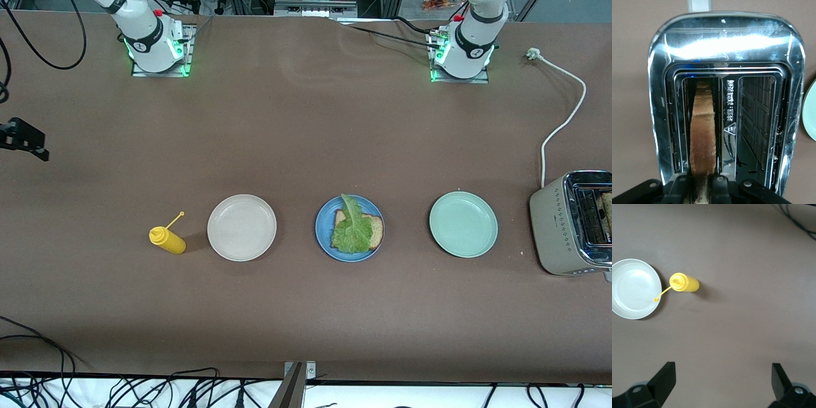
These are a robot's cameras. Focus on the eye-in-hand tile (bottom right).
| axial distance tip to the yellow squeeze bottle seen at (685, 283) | 0.276 m. |
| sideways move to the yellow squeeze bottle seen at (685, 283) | 0.117 m to the left. |
